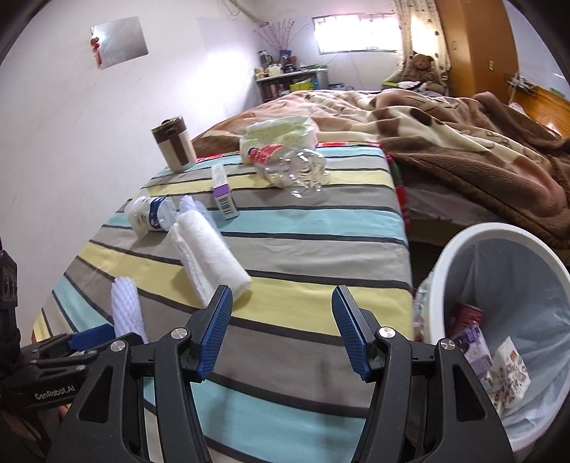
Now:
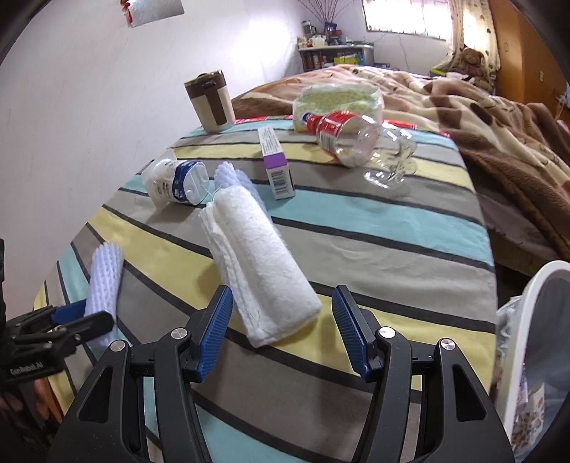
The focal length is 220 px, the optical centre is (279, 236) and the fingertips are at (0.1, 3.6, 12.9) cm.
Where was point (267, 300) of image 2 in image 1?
[214, 279]
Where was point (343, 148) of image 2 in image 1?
[273, 174]
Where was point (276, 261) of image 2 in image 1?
[218, 254]
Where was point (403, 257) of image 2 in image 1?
[315, 244]
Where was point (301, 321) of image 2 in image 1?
[237, 291]
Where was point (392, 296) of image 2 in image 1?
[306, 271]
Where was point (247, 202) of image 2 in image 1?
[198, 219]
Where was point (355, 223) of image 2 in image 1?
[280, 227]
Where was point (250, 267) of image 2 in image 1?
[202, 259]
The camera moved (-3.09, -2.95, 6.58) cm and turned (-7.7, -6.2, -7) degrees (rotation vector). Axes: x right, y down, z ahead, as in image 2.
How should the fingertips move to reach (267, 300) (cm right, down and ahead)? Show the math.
In image 1: (214, 279)
Lens distortion: small
With the camera's turn undone = (214, 279) rotated by (7.7, 6.2, 7) degrees = (237, 242)
Shift in y = 242 - 300 = -58 px
Pixels from centre = 242 - 236 = 6 px
Depth = (focal length · move down - pixels from centre · move ahead) / shift = (220 · (-2.95) - 6 · 6.58) / (-58) = (-649 - 39.48) / (-58) = -688.48 / (-58) = 11.9 cm
Right of the camera = (x - centre x) · depth / focal length = (267 - 279) · 11.9 / 220 = -0.6 cm
Down from the camera = (y - centre y) · depth / focal length = (300 - 236) · 11.9 / 220 = 3.5 cm
From the fingertips = (right, down, depth) - fingertips = (-0.6, 3.5, 11.9) - (0.1, 3.6, 12.9) = (-0.7, -0.1, -1.0) cm
Would the fingertips close on that exact spot? yes
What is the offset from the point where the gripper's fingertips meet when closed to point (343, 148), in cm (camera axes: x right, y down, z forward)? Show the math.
In image 1: (273, 174)
Lens distortion: too large to triangulate
Depth ≈ 20.8 cm
Right of the camera ≈ 6.6 cm
Down from the camera ≈ -9.0 cm
From the fingertips = (right, down, depth) - fingertips = (6.6, -9.0, 20.8) - (0.1, 3.6, 12.9) = (6.5, -12.6, 7.9) cm
Would the fingertips close on that exact spot? no
